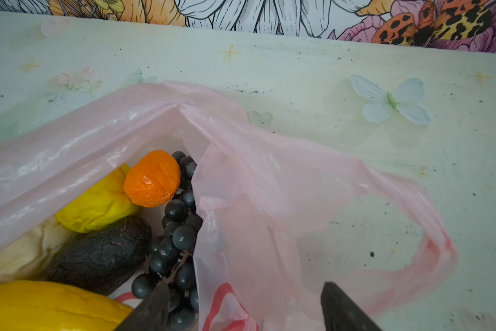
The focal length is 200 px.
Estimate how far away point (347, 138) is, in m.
0.26
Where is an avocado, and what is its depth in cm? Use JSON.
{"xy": [99, 261], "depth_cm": 16.8}
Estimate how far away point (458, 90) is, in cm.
28.1
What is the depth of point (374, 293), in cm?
19.1
